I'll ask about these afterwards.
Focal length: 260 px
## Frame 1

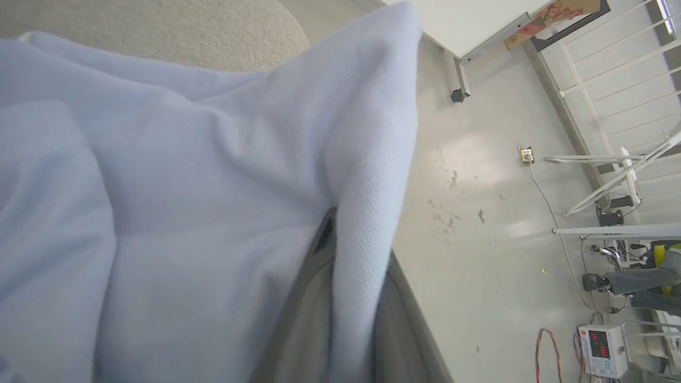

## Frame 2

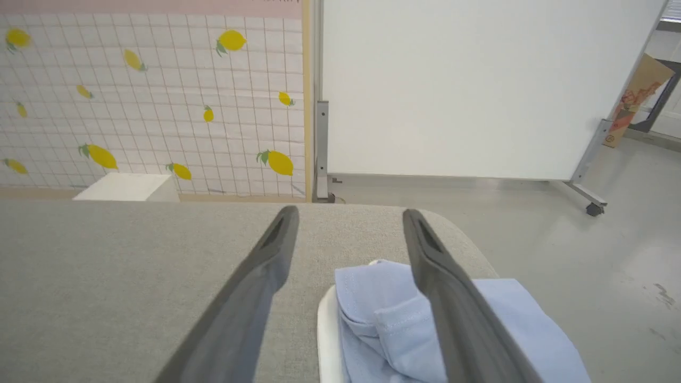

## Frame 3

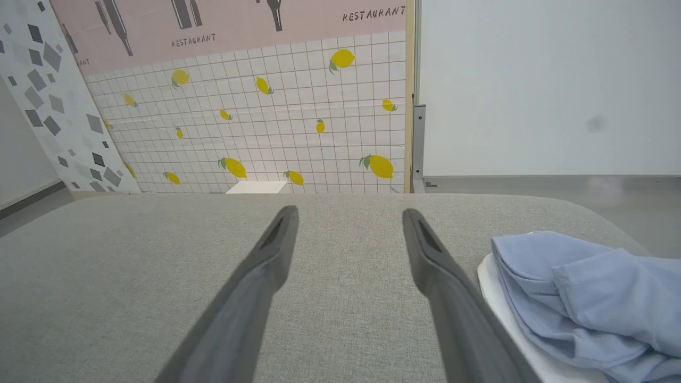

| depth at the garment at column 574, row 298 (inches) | 7.7 |
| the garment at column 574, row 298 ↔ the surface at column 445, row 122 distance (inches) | 33.9 |
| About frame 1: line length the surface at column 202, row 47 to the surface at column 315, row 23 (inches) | 31.6 |
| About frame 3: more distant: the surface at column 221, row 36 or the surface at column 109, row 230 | surface at column 221, row 36 |
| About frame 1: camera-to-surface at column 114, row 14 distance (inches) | 6.7 |
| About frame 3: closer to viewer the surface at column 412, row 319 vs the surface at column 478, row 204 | surface at column 412, row 319 |
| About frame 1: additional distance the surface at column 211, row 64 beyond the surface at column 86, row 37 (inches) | 2.0 |
